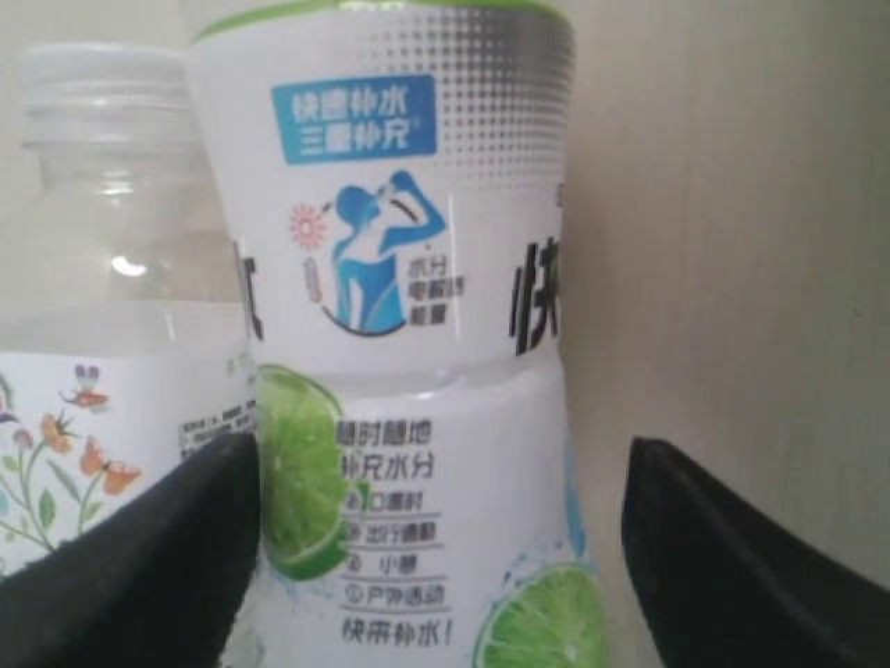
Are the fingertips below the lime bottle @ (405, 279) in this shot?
yes
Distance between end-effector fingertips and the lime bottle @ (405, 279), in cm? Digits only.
4.3
